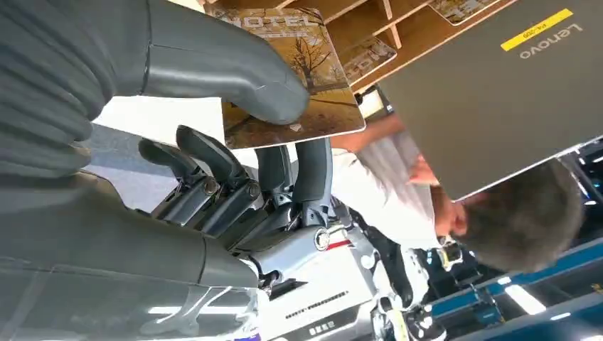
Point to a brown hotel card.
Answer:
[306, 79]

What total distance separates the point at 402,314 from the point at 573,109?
175.7 cm

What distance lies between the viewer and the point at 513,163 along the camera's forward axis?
12.07 inches

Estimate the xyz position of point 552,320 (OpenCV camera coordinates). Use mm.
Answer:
(2333, 1373, 2836)

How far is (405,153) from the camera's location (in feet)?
2.23

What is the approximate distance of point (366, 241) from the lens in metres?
1.82

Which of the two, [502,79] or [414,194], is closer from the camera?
[502,79]

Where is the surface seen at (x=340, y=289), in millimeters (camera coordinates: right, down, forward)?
(753, 2305, 6056)

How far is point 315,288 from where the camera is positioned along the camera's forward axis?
6.23m

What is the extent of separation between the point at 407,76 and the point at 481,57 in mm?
85

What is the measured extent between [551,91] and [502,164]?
0.09 m

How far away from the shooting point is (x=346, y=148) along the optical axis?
0.65m

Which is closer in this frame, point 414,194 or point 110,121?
point 110,121

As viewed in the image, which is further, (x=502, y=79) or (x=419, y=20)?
(x=502, y=79)

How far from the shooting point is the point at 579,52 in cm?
31.5

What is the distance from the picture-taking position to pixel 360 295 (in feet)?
19.37

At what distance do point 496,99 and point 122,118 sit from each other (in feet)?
1.40

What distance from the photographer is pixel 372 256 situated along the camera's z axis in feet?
5.81
